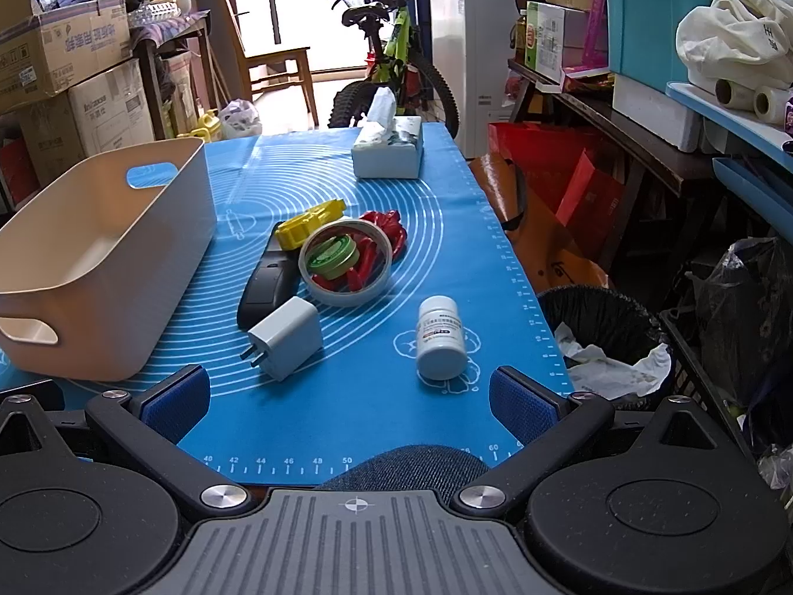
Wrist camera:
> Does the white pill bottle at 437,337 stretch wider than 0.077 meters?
no
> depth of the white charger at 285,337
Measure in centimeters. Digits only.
31.6
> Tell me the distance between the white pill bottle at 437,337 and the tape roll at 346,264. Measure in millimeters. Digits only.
131
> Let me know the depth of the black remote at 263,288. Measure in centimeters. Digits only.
39.4
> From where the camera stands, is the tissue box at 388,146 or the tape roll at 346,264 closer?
tape roll
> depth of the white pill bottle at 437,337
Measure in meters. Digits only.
0.307
